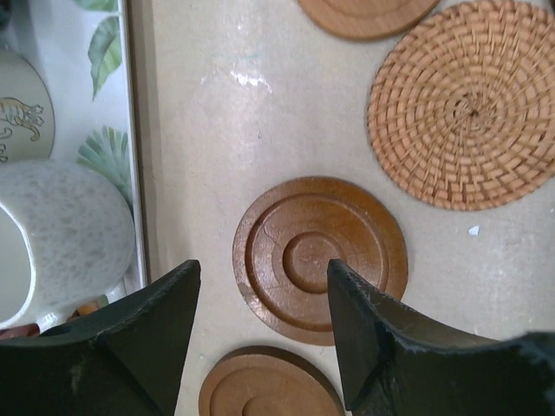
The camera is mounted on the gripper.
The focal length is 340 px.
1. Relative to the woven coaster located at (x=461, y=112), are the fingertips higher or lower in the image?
Lower.
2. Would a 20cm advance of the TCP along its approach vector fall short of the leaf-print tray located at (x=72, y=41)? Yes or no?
No.
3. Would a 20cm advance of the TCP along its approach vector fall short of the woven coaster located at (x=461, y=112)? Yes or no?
No.
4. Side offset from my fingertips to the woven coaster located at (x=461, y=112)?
Right 10.6cm.
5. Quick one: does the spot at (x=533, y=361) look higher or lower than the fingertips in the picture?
Lower.
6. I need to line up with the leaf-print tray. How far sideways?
Left 13.6cm.
